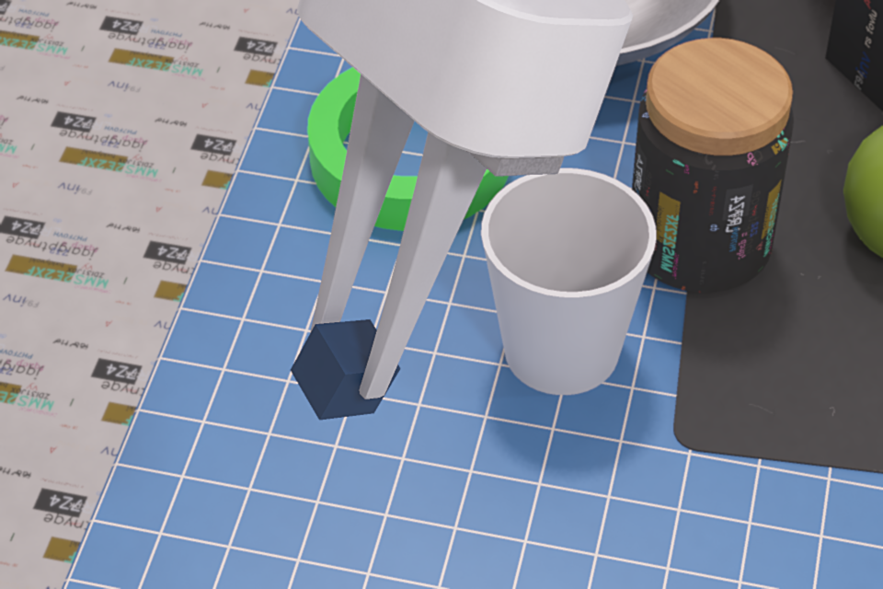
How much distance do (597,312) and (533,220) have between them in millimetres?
71

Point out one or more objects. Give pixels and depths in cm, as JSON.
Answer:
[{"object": "cup", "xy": [566, 254], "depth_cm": 98.8}, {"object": "block", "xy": [337, 368], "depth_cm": 61.4}]

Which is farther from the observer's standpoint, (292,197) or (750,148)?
(292,197)

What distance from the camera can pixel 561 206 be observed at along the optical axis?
0.97 m

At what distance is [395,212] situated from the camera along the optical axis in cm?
103.9

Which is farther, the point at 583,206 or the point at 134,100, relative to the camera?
the point at 134,100

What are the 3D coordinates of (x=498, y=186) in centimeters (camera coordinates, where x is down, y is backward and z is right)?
(-5.6, -106.1, 2.9)

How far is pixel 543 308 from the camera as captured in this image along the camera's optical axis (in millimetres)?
917

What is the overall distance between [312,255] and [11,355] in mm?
1070

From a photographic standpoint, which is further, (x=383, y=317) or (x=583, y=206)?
(x=583, y=206)

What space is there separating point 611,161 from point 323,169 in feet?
0.51

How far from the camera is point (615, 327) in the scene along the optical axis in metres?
0.94

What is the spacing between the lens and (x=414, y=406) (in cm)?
97.5

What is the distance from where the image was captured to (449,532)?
92.8 cm

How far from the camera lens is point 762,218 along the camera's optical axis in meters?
0.98

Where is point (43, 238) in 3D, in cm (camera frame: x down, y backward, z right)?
(-5.9, -214.4, -41.8)

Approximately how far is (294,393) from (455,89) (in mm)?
461

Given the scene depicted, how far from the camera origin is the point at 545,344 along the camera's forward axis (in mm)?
942
